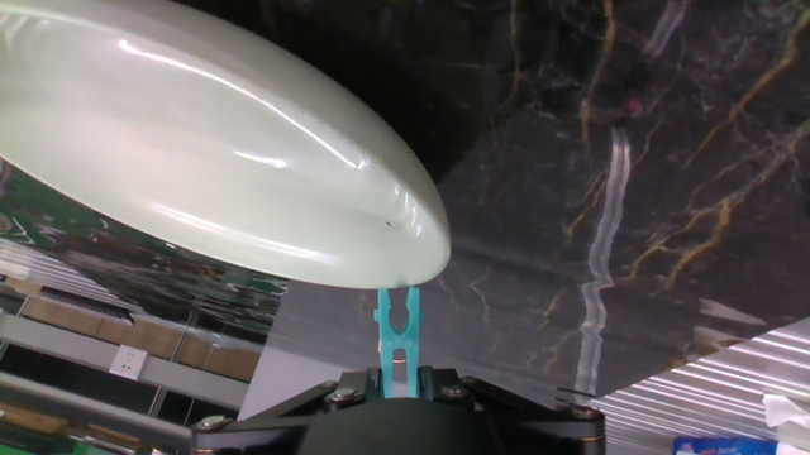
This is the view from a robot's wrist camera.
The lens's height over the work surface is 0.104 meters.
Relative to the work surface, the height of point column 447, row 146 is 0.000 meters.
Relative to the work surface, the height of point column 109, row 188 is 0.021 meters.
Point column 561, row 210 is 0.000 meters above the work surface.
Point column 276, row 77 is 0.027 meters above the work surface.
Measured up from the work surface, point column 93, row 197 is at 0.027 meters.
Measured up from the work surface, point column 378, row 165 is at 0.033 meters.
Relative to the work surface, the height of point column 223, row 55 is 0.029 meters.
